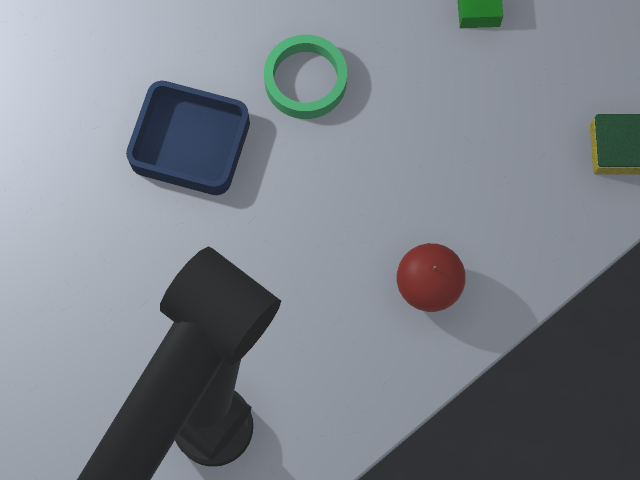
What depth does the camera see the spot at pixel (326,319) at? -> around 1.30 m
What is the depth value of the tray at (188,137)? -> around 1.35 m
I need to know if the spot at pixel (528,54) is closer than 1 m to the camera. -> no
distance camera the spot at pixel (274,93) -> around 1.35 m
Please report the distance between the lens and the spot at pixel (189,110). -> around 1.36 m
